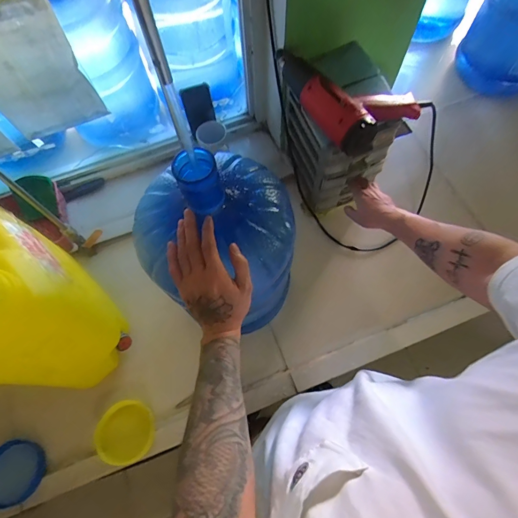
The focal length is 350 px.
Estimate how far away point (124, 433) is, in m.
0.724
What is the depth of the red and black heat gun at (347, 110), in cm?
67.3
